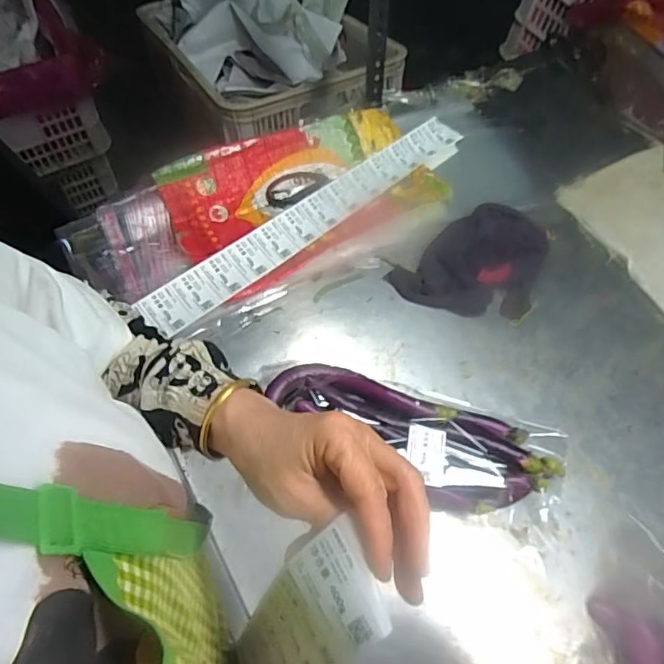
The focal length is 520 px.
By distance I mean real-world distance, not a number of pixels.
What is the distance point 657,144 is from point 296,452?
84.1cm

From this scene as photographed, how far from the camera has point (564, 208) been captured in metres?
0.762

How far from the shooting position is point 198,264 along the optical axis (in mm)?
637

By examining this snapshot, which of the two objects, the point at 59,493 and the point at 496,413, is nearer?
the point at 59,493

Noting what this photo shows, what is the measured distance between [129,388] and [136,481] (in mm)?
86

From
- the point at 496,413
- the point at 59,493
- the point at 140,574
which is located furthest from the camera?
the point at 496,413

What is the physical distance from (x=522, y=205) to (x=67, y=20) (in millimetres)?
1077

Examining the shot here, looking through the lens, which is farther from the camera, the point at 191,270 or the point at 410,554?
the point at 191,270

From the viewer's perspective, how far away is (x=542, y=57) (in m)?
0.893

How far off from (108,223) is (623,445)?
27.18 inches

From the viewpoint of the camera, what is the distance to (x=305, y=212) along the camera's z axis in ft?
2.279

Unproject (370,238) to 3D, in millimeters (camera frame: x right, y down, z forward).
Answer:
(52, -128, 707)

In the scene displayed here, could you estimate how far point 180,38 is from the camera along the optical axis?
1048mm

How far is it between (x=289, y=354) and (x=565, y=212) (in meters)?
0.464

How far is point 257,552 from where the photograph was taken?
55.2 centimetres

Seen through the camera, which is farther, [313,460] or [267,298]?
[267,298]

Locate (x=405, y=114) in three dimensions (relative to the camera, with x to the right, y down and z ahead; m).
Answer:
(0.114, -0.339, 0.797)

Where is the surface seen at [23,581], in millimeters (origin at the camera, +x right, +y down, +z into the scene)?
(-125, 101, 216)

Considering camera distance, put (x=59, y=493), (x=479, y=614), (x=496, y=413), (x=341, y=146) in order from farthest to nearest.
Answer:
(x=341, y=146)
(x=496, y=413)
(x=479, y=614)
(x=59, y=493)

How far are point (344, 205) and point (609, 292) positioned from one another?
1.257 feet

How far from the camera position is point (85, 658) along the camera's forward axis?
0.779 ft

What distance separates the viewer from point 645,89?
890 mm

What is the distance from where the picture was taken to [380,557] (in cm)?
28.3
